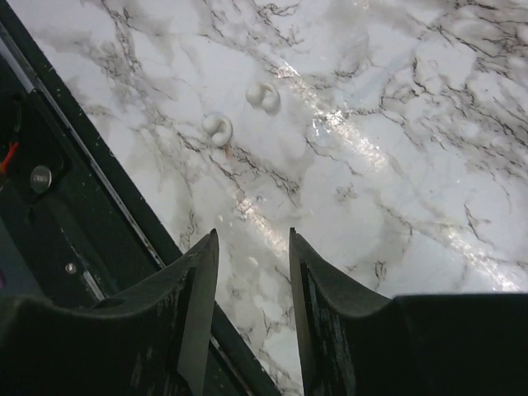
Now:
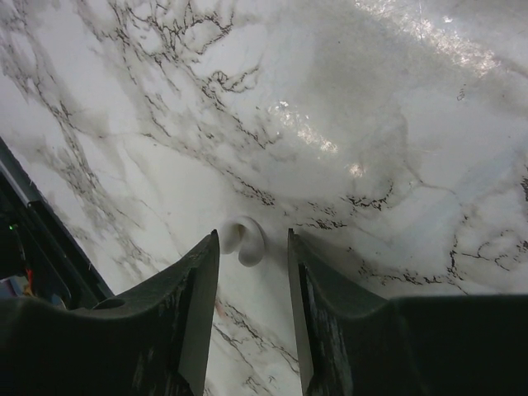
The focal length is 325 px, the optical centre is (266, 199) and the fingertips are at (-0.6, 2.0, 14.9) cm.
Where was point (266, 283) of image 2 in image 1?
[272, 127]
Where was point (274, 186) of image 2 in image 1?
[292, 66]
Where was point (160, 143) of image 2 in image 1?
[213, 40]
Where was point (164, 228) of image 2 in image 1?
[197, 97]
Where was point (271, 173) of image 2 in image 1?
[291, 59]
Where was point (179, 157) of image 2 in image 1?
[227, 50]
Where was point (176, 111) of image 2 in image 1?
[233, 22]
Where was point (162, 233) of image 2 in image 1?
[192, 102]
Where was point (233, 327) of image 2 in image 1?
[236, 163]
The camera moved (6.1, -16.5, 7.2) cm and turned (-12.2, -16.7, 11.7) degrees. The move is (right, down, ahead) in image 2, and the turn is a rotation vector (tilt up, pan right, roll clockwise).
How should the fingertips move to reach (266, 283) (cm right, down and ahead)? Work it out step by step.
Match in image 1: (272, 127)
Lens distortion: small
Without the rotation = (272, 127) rotated by (12.2, 16.7, -11.7) degrees = (349, 34)
Disparity in y = 34 − 283 = -249 px
Pixels from centre = 34 − 199 = -165 px
Depth = (focal length × move down − pixels from centre × move ahead) / disparity = (325 × (-16.5) − (-165) × 7.2) / (-249) = (-5362.5 − (-1188)) / (-249) = -4174.5 / (-249) = 16.8 cm
Right of the camera = (x − centre x) × depth / focal length = (266 − 266) × 16.8 / 325 = 0.0 cm
Down from the camera = (y − centre y) × depth / focal length = (283 − 199) × 16.8 / 325 = 4.3 cm
Offset = (right, down, depth) − fingertips = (0.0, 4.3, 16.8) − (-0.6, 2.0, 14.9) = (0.6, 2.3, 1.9) cm
Between the fingers? no
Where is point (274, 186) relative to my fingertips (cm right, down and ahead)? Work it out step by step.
Match in image 1: (292, 66)
Lens distortion: small
Without the rotation = (292, 66) rotated by (12.2, 16.7, -11.7) degrees = (360, -49)
Disparity in y = -49 − 186 = -235 px
Pixels from centre = -49 − 199 = -248 px
Depth = (focal length × move down − pixels from centre × move ahead) / disparity = (325 × (-16.5) − (-248) × 7.2) / (-235) = (-5362.5 − (-1785.6)) / (-235) = -3576.9 / (-235) = 15.2 cm
Right of the camera = (x − centre x) × depth / focal length = (274 − 266) × 15.2 / 325 = 0.4 cm
Down from the camera = (y − centre y) × depth / focal length = (186 − 199) × 15.2 / 325 = -0.6 cm
Offset = (right, down, depth) − fingertips = (0.4, -0.6, 15.2) − (-0.6, 2.0, 14.9) = (1.0, -2.6, 0.3) cm
Between the fingers? no
